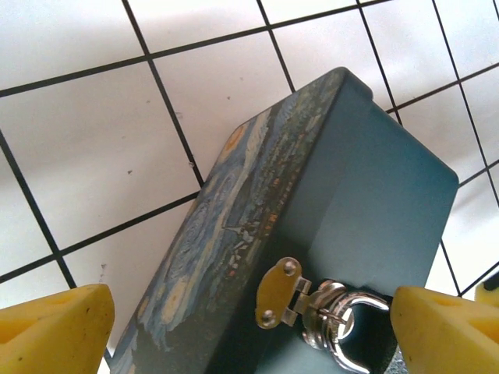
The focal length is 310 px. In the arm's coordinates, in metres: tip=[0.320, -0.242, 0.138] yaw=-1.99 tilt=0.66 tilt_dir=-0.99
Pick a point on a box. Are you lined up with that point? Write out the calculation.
Box: at (366, 179)
Spot straight below the gripper: (252, 301)
Offset right in the image ≈ 0.045 m
Offset up in the image ≈ 0.039 m
Image right, in the arm's axes = (cos(yaw), sin(yaw)) = (cos(-1.99), sin(-1.99)) = (-0.407, -0.913)
Image up, in the arm's axes = (-sin(yaw), cos(yaw)) = (0.913, -0.407)
Move = offset right × image right + offset up × image up = 0.045 × (-0.407, -0.913) + 0.039 × (0.913, -0.407) = (0.017, -0.057) m
New position = tip + move = (0.320, -0.242) + (0.017, -0.057) = (0.337, -0.299) m
Length of the move = √(0.017² + (-0.057)²) = 0.059 m
Lined up (within 0.02 m)? 0.059 ≥ 0.02, so no
